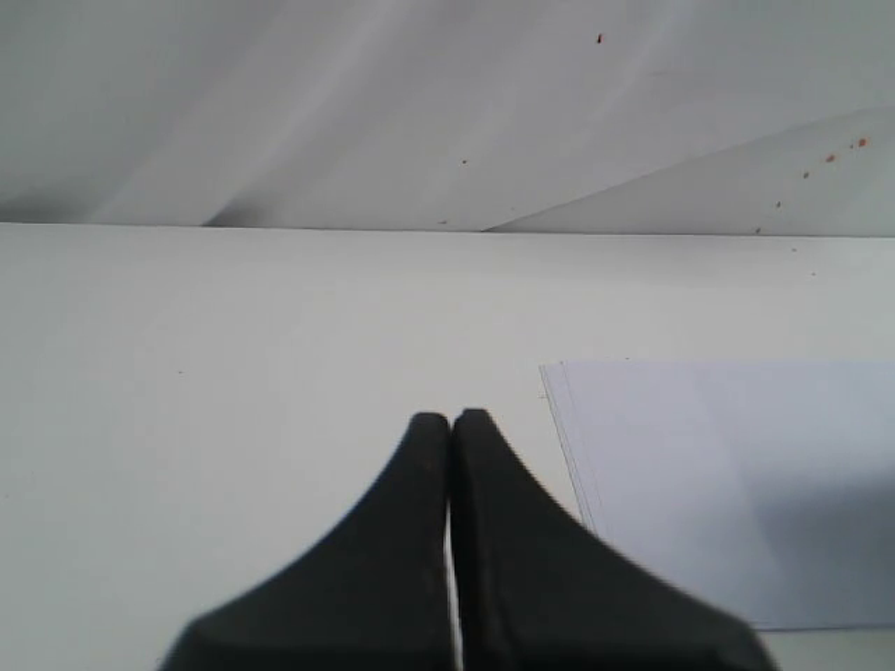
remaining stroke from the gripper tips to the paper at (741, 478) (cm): 24.4
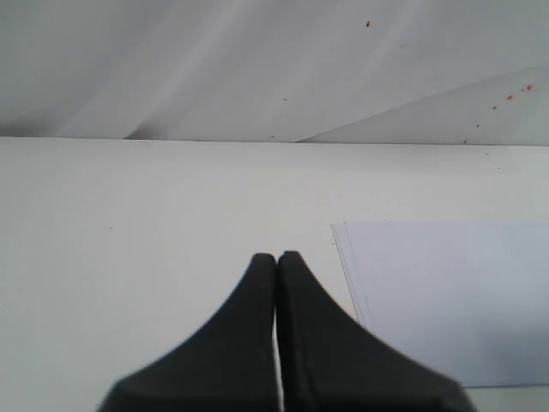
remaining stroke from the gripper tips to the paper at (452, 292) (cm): 24.7
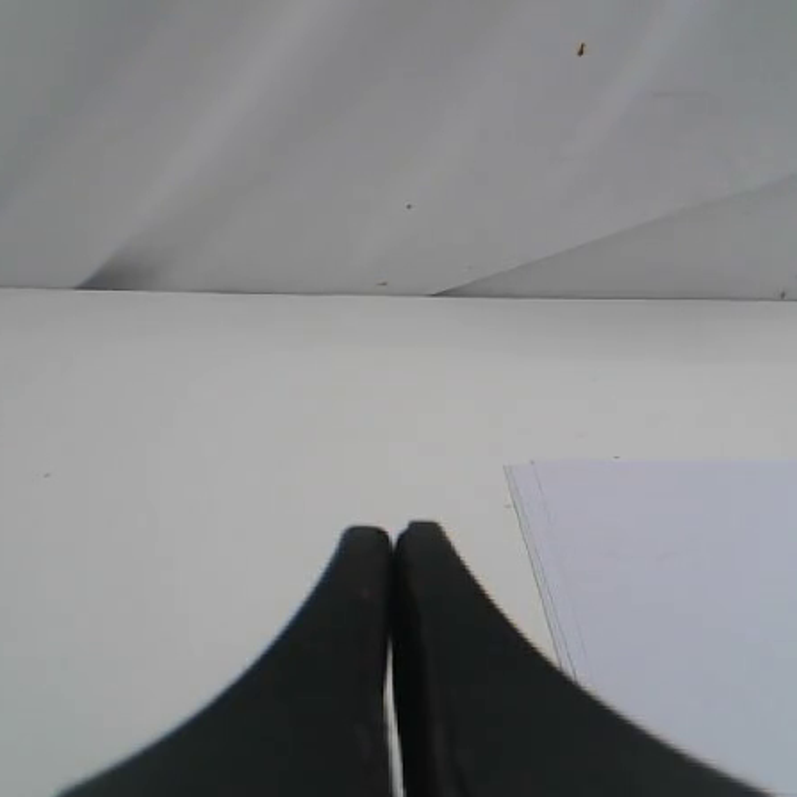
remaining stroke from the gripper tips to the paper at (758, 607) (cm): 24.7
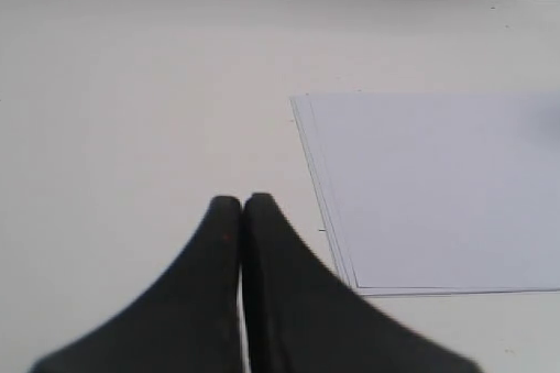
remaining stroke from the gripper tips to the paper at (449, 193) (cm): 25.2
